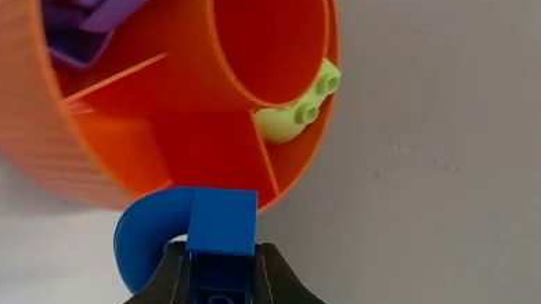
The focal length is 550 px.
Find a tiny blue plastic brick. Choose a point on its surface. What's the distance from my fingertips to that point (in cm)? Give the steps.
Where the fingertips would meet: pixel (222, 253), depth ≈ 14.9 cm
Tiny blue plastic brick: pixel (224, 214), depth ≈ 12.7 cm
Forward = object depth - fingertip depth = 12.7 - 14.9 = -2.2 cm
Right of the fingertips ≈ 0.1 cm
Down from the fingertips ≈ -1.2 cm
Straight-line distance = sqrt(forward^2 + right^2 + down^2) = sqrt((-2.2)^2 + 0.1^2 + (-1.2)^2) = 2.5 cm
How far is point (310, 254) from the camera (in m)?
0.378
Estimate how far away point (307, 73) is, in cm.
20.7
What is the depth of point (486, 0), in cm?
28.6
